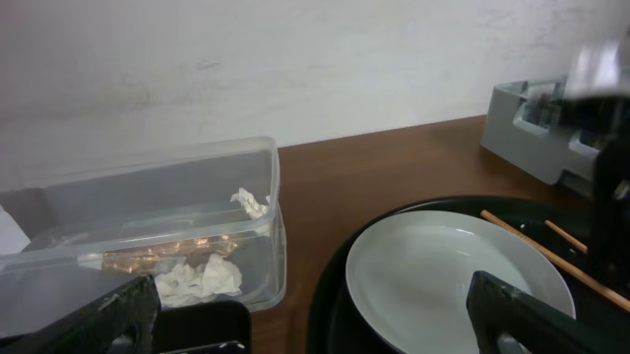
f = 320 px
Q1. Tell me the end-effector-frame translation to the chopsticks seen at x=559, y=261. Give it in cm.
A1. 24 centimetres right, 14 centimetres down, 17 centimetres forward.

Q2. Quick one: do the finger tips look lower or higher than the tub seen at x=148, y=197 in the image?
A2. Lower.

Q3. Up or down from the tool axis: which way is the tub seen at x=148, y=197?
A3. Down.

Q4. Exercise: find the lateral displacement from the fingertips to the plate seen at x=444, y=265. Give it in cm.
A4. 13 centimetres right.

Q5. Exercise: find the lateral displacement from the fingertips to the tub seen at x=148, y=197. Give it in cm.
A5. 22 centimetres left.

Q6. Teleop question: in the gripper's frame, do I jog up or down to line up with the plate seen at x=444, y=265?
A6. Down.

